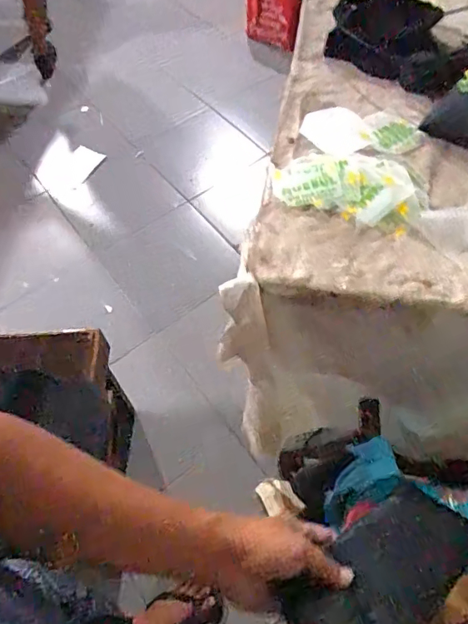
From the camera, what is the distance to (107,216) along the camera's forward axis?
1842 millimetres

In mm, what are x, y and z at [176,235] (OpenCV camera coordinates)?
(-220, -293, 1840)

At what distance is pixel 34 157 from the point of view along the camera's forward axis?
213.6cm

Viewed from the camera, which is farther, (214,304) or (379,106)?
(214,304)

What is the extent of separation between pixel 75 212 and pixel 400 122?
4.758 feet

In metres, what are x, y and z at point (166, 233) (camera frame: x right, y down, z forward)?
(-0.256, -0.301, 1.831)

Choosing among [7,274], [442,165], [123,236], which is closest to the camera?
[442,165]

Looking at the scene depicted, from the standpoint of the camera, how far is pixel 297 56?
0.735 m

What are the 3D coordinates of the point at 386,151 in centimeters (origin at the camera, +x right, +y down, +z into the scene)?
(19.8, -20.8, 61.5)

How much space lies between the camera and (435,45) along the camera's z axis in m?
0.734

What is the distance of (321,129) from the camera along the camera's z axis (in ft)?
2.153

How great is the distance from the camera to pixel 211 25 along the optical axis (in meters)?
2.132

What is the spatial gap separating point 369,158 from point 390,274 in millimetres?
178

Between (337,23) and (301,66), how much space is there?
0.097 metres

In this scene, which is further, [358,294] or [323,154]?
[323,154]

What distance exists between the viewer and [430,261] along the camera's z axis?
20.94 inches

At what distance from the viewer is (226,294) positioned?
0.551 metres

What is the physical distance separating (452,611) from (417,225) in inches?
16.36

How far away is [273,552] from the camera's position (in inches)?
16.49

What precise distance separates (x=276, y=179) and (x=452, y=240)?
0.729 feet

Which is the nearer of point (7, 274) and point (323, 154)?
point (323, 154)

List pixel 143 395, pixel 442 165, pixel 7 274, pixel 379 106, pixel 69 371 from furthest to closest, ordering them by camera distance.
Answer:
pixel 7 274 > pixel 143 395 > pixel 69 371 > pixel 379 106 > pixel 442 165

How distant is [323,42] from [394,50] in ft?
0.365
